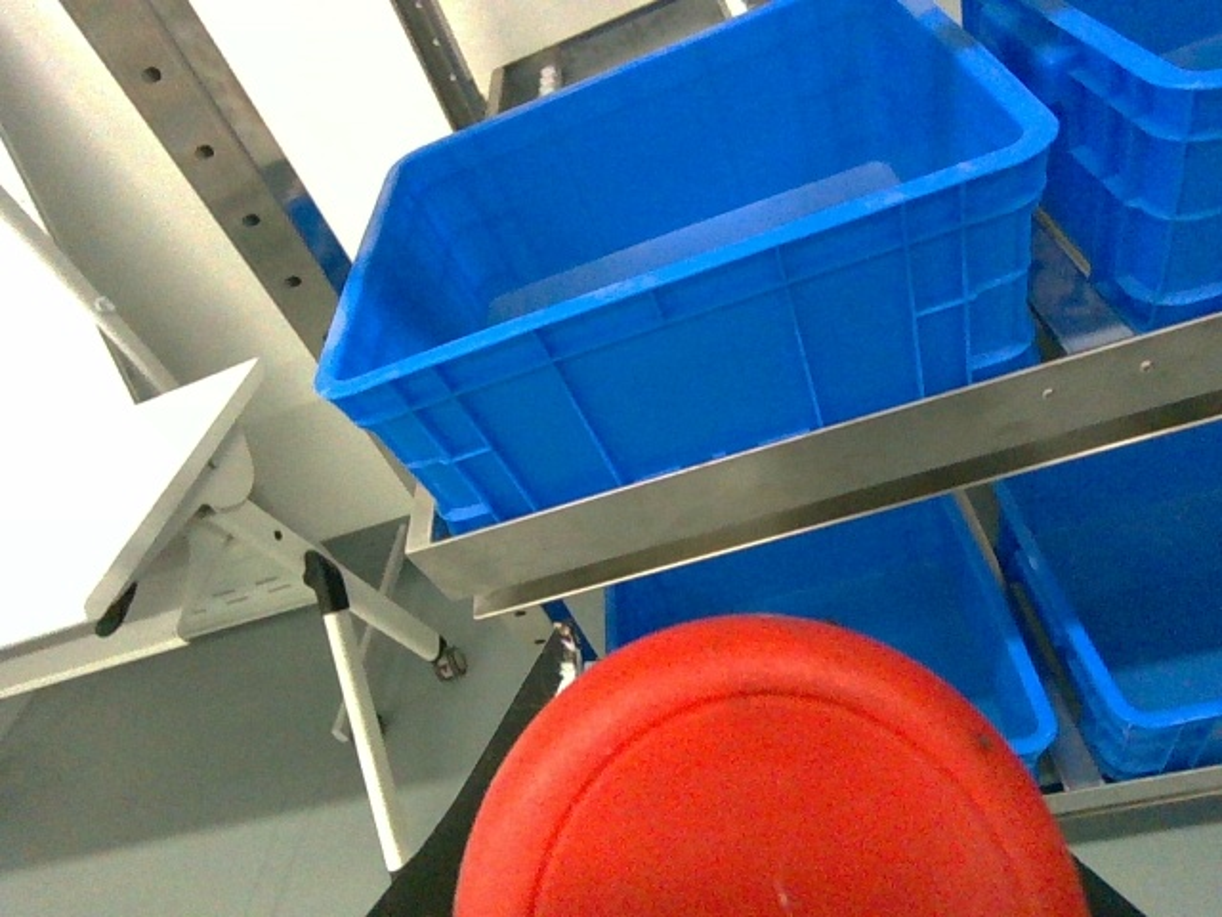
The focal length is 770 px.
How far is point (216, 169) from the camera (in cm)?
51.0
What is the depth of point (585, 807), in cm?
7.5
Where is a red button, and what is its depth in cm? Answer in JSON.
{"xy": [764, 784], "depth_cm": 7.4}
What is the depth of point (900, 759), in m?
0.075
